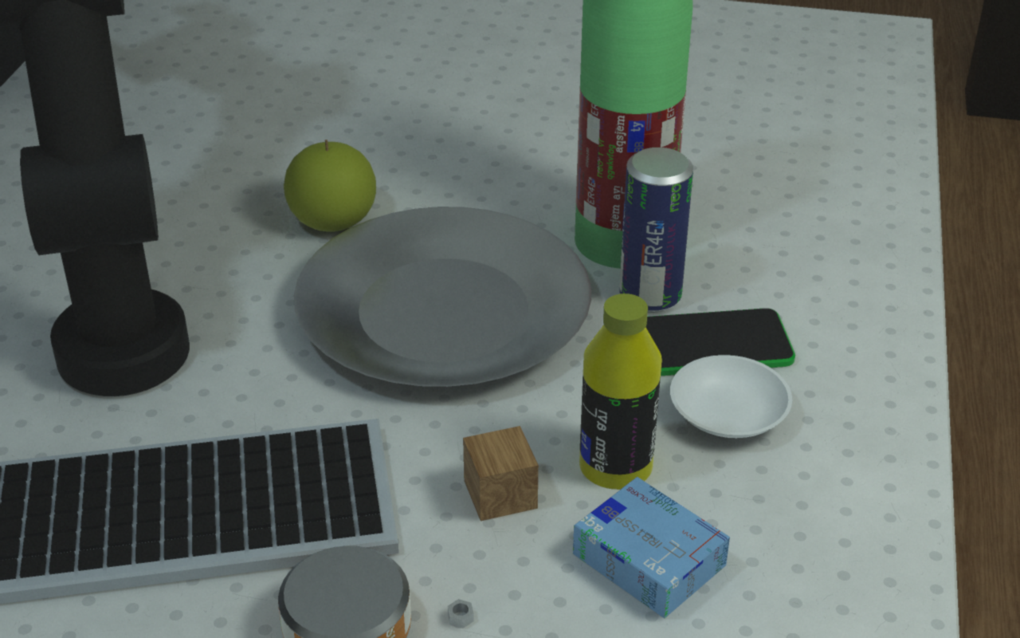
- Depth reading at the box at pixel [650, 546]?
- 100.4 cm
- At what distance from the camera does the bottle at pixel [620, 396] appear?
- 103.3 cm
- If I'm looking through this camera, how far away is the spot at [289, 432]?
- 111.1 cm
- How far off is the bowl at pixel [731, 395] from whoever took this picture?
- 116.4 cm
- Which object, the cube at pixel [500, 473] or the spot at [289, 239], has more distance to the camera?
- The spot at [289, 239]
